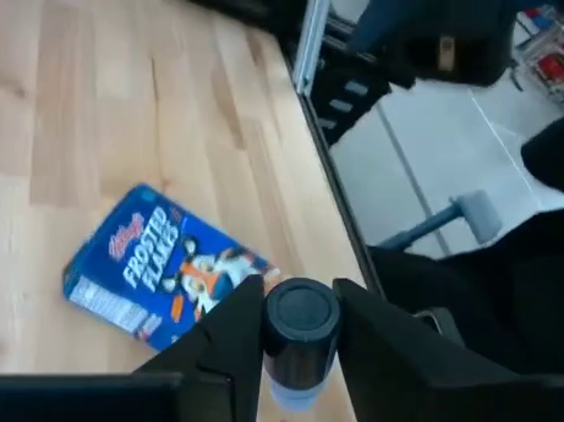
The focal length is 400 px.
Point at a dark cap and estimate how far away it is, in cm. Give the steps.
Location: (301, 313)
Edge pixels: (302, 278), (302, 389)
Size in pixels = 389 − 278 = 111 px
Actual size ≈ 2.8 cm
Depth = focal length × actual size ÷ size in pixels = 400 × 2.8 ÷ 111 = 10.1 cm
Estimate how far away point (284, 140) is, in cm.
42.2
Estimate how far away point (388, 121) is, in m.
2.465
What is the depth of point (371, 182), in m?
2.003
